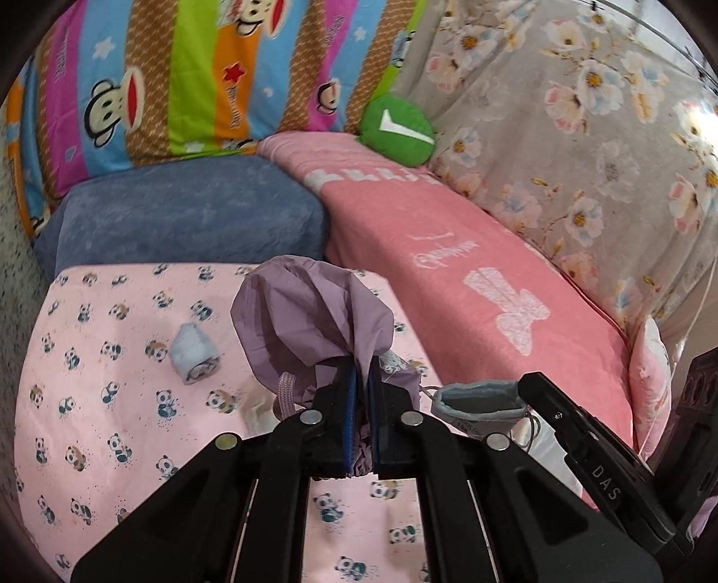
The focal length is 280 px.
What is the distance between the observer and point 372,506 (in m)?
0.247

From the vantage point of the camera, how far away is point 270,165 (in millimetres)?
792

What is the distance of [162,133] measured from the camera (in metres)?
0.519

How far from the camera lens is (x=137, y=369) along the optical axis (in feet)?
0.816

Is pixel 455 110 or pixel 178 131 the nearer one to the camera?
pixel 178 131

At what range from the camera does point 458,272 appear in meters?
0.583

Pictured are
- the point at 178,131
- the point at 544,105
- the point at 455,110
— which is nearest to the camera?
the point at 178,131

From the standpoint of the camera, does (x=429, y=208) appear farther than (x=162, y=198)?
Yes

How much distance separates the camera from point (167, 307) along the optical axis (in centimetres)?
32.7

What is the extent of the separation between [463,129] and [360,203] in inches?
27.03

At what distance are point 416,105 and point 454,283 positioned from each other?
97.4 centimetres

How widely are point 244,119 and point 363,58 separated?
50.2 cm

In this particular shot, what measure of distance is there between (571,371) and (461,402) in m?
0.523

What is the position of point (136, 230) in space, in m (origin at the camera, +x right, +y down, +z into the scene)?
(-0.450, -0.124, 0.394)

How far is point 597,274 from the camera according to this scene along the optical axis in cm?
76.5

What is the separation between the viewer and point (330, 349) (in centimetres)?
13.1

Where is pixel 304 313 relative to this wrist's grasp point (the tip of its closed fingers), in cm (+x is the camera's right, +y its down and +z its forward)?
(-3.1, -2.5, 1.0)

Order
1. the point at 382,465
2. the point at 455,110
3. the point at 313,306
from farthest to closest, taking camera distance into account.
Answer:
the point at 455,110 > the point at 313,306 > the point at 382,465

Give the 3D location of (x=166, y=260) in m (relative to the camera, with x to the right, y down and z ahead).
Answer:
(-0.386, -0.065, 0.433)

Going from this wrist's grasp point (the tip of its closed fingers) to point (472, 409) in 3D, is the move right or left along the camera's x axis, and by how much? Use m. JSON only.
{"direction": "right", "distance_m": 0.076}

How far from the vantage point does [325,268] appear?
157mm

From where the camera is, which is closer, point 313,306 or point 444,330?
point 313,306

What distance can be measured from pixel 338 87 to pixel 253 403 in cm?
103.9

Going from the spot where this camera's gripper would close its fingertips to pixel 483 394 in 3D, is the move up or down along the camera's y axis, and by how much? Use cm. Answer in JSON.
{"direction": "down", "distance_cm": 3.4}

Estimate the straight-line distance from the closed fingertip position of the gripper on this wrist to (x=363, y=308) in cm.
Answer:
2.8

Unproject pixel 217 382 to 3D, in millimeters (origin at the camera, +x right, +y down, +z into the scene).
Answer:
(-179, 107, 288)

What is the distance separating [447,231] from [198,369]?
687mm
